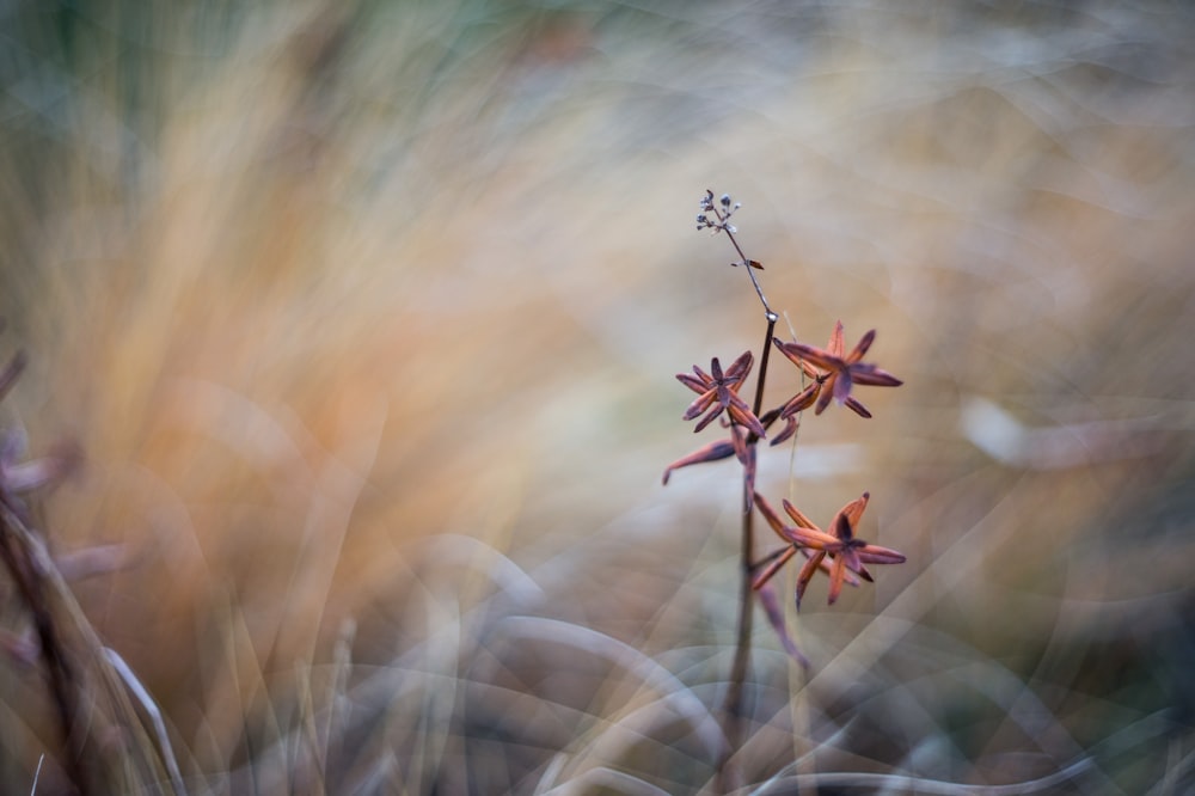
Q: Camera distance of the dried plant at (745, 444)? [inches]
A: 9.5 inches
Q: Depth-wise, pixel (913, 651) or the star-shaped seed pod at (826, 547): which comes first?
A: the star-shaped seed pod at (826, 547)
Q: distance from camera to pixel (949, 681)? [inches]
A: 13.9 inches
